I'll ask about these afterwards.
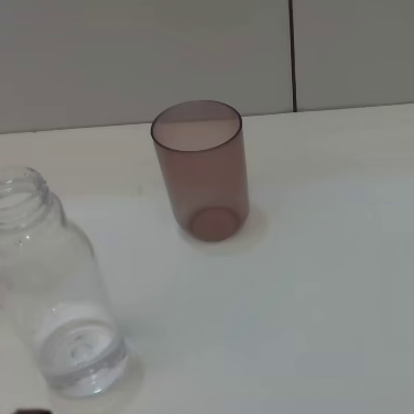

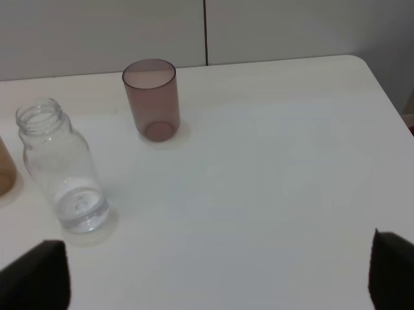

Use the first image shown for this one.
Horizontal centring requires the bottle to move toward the right.
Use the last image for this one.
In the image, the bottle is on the left.
